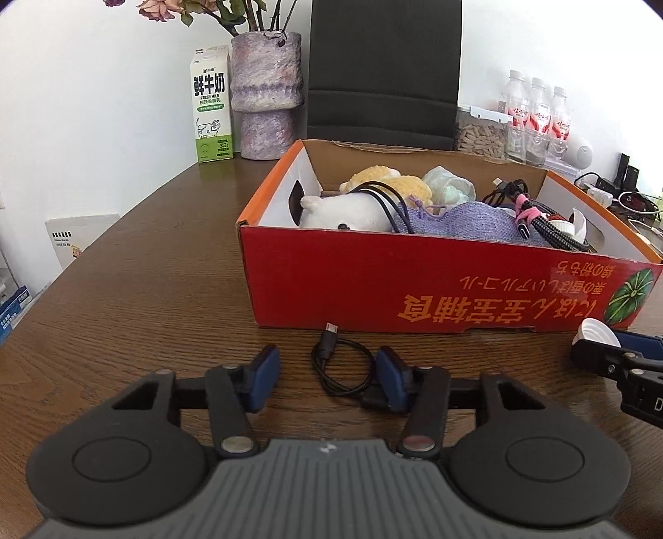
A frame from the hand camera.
* **point (529, 122) camera range (mm):** 486
* **point (400, 160) distance from lens (mm):** 339
* **farther object (point (214, 70) | point (246, 215)):** point (214, 70)
* **depth to point (163, 335) (mm):** 186
* **depth of point (293, 338) (mm):** 188
* **point (574, 358) z-depth (mm):** 153
